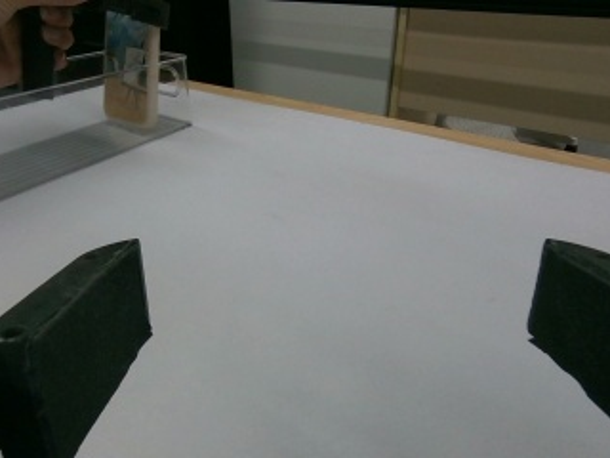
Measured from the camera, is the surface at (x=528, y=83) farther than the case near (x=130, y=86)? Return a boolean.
true
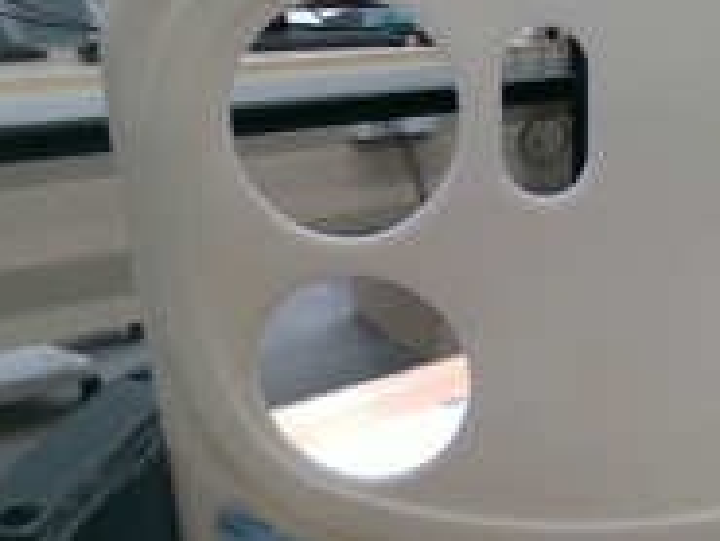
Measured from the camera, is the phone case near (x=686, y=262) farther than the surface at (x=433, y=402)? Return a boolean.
false
